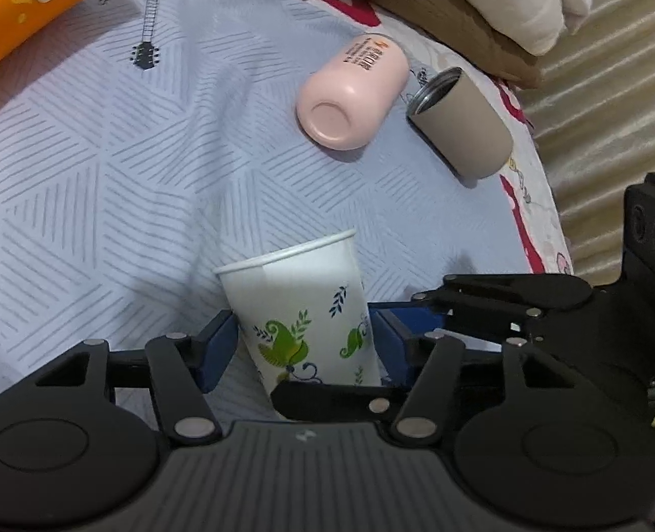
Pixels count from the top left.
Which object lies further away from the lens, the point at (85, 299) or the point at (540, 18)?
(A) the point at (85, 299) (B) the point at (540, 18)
B

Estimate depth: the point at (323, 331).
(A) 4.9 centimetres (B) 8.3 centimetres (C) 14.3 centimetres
C

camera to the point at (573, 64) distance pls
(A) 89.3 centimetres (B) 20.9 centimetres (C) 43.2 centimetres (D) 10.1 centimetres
A

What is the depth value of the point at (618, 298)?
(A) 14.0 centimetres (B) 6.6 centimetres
A

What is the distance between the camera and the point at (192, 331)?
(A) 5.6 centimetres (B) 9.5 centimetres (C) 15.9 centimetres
C

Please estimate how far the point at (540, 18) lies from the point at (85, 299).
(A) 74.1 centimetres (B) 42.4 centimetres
A

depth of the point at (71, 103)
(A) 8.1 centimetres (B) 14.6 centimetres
B

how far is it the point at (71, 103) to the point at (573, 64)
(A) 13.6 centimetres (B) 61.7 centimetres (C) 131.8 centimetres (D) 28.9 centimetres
C

